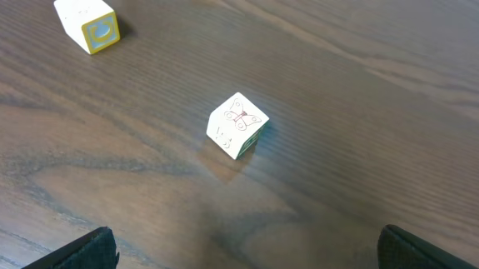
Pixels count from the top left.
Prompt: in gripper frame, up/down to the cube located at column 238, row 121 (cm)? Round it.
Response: up by 1 cm

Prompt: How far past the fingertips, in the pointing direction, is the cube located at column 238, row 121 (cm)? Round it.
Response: 10 cm

